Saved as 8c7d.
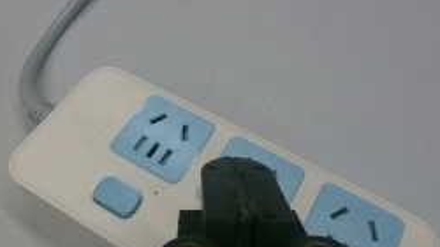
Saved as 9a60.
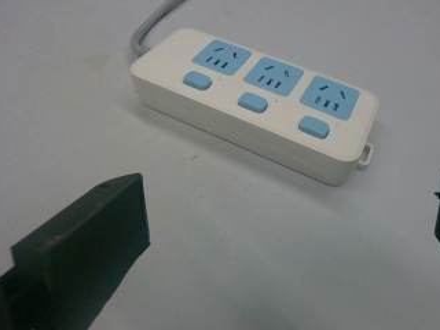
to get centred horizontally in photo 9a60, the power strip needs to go left.
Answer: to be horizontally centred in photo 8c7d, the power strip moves right.
